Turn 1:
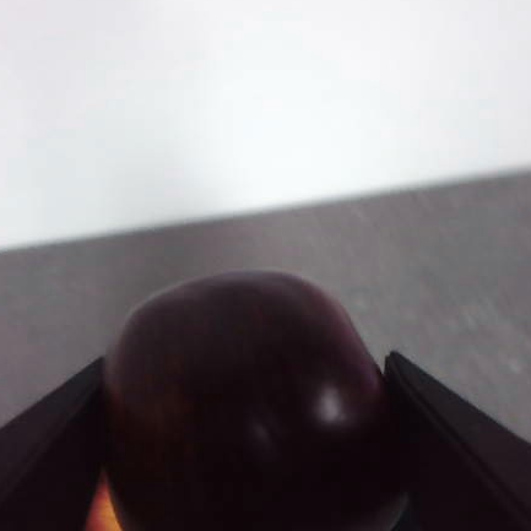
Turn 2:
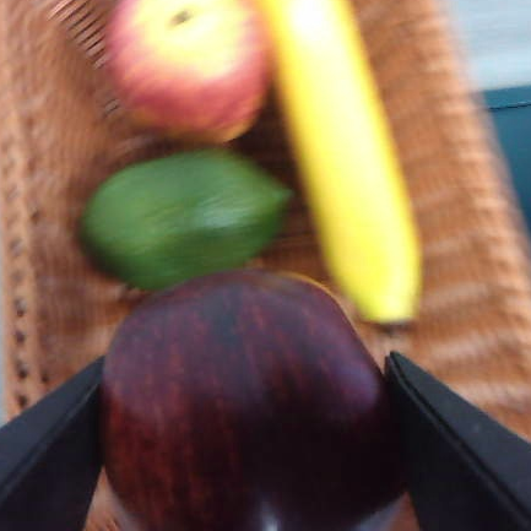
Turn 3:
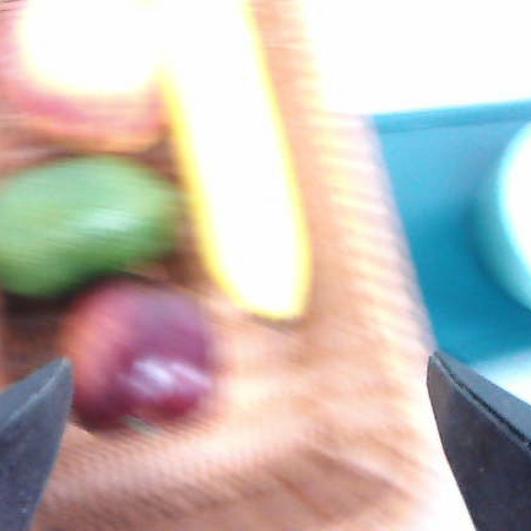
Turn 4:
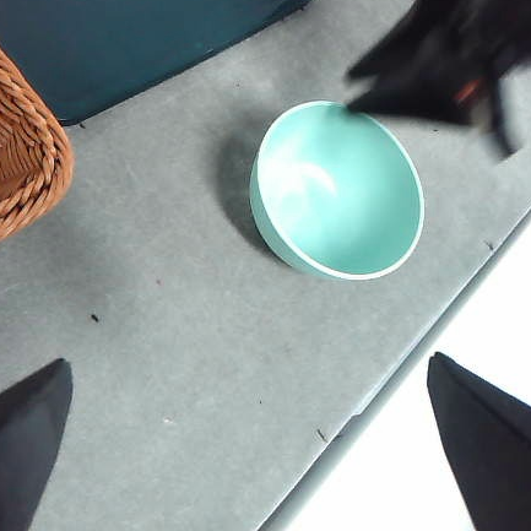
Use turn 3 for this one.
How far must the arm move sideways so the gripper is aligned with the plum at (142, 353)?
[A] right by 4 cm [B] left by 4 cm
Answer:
B
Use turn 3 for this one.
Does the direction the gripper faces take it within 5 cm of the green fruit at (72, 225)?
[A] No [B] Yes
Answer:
A
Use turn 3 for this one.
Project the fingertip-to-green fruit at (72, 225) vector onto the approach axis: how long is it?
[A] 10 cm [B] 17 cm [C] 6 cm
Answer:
A
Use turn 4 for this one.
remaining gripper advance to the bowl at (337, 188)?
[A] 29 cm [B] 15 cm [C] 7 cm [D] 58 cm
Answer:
A
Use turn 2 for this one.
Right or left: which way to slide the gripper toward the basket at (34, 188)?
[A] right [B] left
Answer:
B
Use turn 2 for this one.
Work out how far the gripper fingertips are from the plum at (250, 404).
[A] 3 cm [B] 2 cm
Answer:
A
